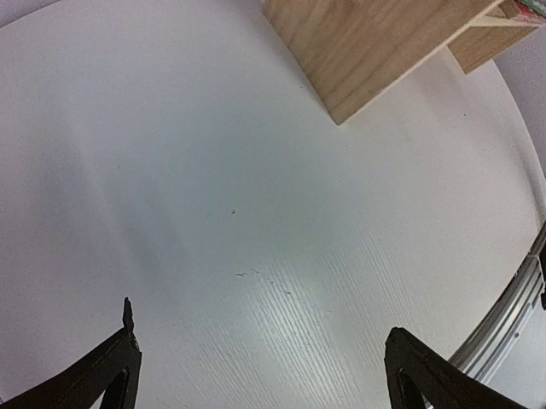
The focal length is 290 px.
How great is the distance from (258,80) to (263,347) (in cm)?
29.4

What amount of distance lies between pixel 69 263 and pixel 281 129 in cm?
26.4

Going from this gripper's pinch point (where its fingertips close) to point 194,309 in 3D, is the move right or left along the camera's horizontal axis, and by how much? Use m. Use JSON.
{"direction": "left", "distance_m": 0.067}

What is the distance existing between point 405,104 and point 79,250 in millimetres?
456

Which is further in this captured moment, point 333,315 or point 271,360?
point 333,315

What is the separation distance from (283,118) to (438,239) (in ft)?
0.882

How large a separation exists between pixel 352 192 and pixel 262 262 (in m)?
0.133

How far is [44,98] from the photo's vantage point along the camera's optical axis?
0.249 m

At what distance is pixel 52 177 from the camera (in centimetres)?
24.1

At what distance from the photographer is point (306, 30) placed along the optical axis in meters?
0.298

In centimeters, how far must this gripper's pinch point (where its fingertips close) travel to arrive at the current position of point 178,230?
19.5

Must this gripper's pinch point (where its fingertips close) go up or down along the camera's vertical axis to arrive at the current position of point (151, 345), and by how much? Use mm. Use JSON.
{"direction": "down", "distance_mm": 87}

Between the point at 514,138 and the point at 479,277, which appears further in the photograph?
the point at 514,138

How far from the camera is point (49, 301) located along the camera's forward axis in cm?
21.8

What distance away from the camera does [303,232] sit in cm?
30.2

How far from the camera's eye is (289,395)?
0.263 m

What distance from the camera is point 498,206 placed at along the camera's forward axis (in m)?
0.415

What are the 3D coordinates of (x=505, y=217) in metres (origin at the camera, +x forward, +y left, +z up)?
(0.418, -0.452, -0.034)

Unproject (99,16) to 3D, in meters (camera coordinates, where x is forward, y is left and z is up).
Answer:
(0.283, 0.216, 0.238)

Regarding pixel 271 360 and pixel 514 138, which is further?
pixel 514 138

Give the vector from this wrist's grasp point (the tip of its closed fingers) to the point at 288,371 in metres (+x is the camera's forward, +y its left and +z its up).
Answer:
(0.176, -0.025, -0.129)

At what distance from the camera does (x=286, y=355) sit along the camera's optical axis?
27.2 cm

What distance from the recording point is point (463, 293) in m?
0.354

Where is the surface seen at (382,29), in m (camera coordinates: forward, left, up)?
(0.214, -0.104, 0.151)

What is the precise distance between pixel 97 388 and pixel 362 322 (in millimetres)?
299

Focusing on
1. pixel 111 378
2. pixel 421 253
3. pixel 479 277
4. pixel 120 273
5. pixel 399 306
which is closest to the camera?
pixel 111 378

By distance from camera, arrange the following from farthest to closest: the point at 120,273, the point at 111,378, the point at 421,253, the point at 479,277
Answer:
the point at 479,277 > the point at 421,253 > the point at 120,273 > the point at 111,378
